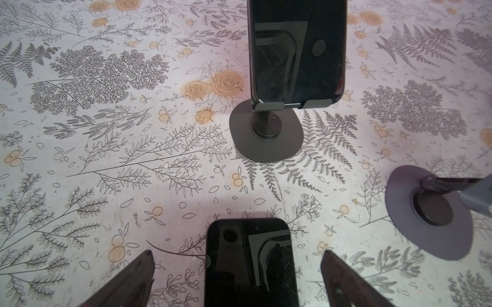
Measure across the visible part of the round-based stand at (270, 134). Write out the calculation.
Actual size ≈ 8.1 cm
Endpoints: (229, 125), (302, 141)
Apparent size = √((302 − 229)² + (141 − 125)²) = 75 px
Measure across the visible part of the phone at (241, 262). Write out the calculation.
Actual size ≈ 7.1 cm
Endpoints: (206, 262), (293, 262)
Apparent size = 293 − 206 = 87 px
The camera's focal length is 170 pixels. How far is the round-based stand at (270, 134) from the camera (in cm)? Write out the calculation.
Distance from the camera = focal length × actual size ÷ apparent size = 170 × 8.1 ÷ 75 = 18.4 cm
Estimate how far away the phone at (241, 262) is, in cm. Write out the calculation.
Distance from the camera = focal length × actual size ÷ apparent size = 170 × 7.1 ÷ 87 = 13.9 cm
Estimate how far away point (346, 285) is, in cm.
6.8
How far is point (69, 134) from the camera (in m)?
0.176
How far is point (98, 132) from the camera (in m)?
0.178
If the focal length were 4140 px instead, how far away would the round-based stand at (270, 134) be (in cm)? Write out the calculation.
Distance from the camera = focal length × actual size ÷ apparent size = 4140 × 8.1 ÷ 75 = 447.1 cm
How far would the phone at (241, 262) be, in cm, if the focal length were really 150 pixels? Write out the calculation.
Distance from the camera = focal length × actual size ÷ apparent size = 150 × 7.1 ÷ 87 = 12.2 cm
